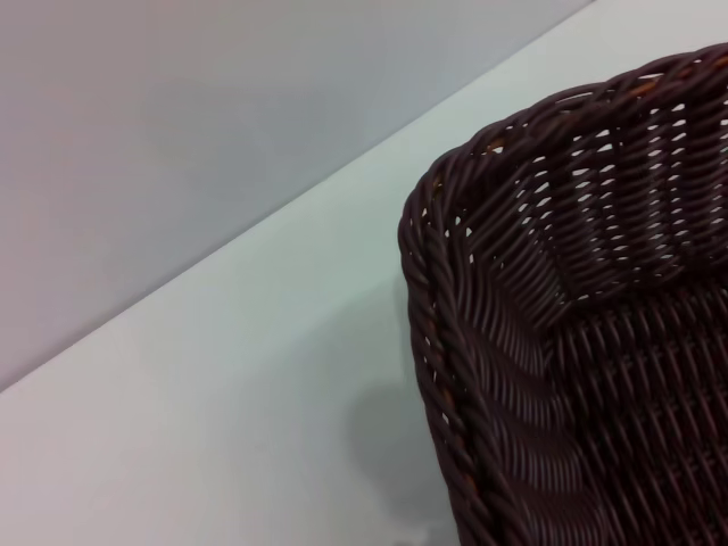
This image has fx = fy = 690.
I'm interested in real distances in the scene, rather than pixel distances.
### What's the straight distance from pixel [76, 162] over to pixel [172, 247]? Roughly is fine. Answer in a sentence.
My estimate is 98 mm.

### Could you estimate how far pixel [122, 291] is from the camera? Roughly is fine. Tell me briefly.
Close to 430 mm.

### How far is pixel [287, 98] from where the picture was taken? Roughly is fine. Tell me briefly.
About 381 mm from the camera.

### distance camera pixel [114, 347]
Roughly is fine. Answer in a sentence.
The depth is 443 mm.

